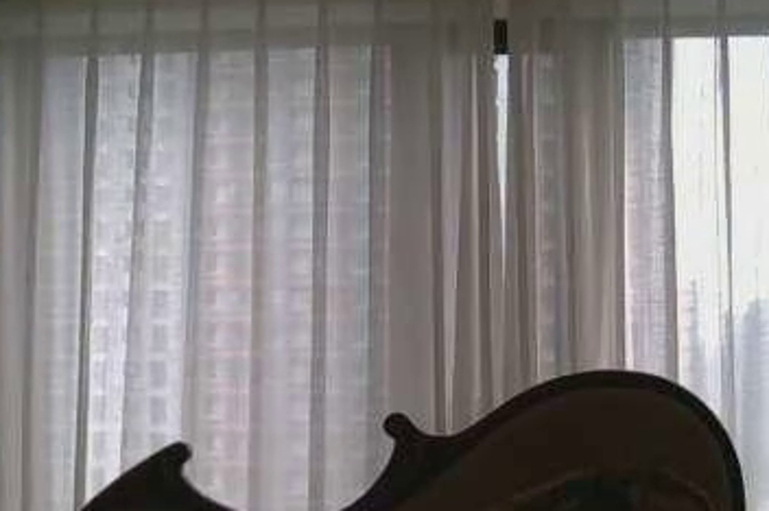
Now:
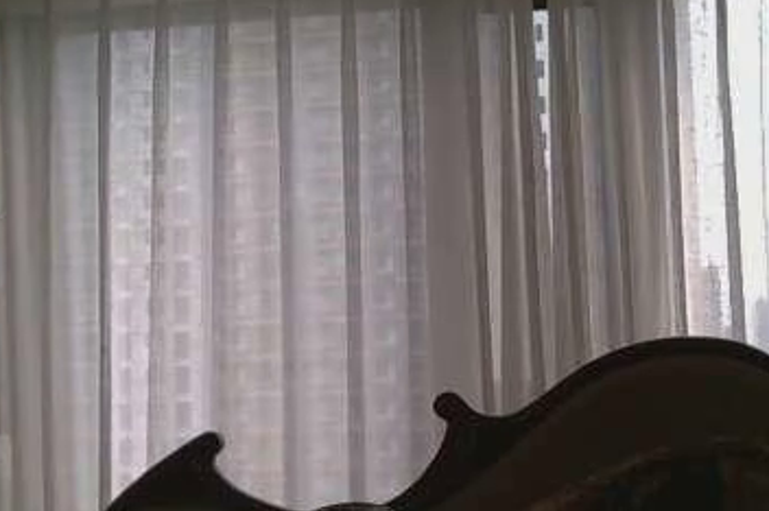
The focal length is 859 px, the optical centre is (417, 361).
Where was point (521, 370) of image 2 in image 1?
[471, 389]
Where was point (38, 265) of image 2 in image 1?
[23, 276]
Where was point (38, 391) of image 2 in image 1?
[19, 395]
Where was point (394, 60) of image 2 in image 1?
[364, 97]
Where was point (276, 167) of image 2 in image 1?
[250, 192]
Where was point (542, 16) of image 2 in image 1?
[503, 61]
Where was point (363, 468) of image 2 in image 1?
[322, 476]
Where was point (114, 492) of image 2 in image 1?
[89, 490]
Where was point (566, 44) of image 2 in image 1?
[524, 89]
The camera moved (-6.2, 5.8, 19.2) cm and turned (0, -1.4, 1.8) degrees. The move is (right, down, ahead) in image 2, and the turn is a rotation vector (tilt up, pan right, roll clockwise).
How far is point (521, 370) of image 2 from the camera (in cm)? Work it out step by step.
In image 1: (471, 389)
Lens distortion: small
Without the rotation = (471, 389) rotated by (0, 1.4, -1.8) degrees = (493, 387)
Shift in x = 493 - 521 = -28 px
Pixels from centre = 493 - 417 = 76 px
Depth = (focal length * move right - pixels from centre * move ahead) / shift = (859 * (-6.2) - 76 * 19.2) / (-28) = (-5325.8 - 1459.2) / (-28) = -6785 / (-28) = 242.3 cm
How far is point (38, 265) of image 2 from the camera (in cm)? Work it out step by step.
In image 1: (23, 276)
Lens distortion: small
Without the rotation = (23, 276) rotated by (0, 1.4, -1.8) degrees = (46, 289)
Shift in y = 289 - 265 = 24 px
Pixels from centre = 289 - 361 = -72 px
Depth = (focal length * move down - pixels from centre * move ahead) / shift = (859 * 5.8 - (-72) * 19.2) / 24 = (4982.2 - (-1382.4)) / 24 = 6364.6 / 24 = 265.2 cm
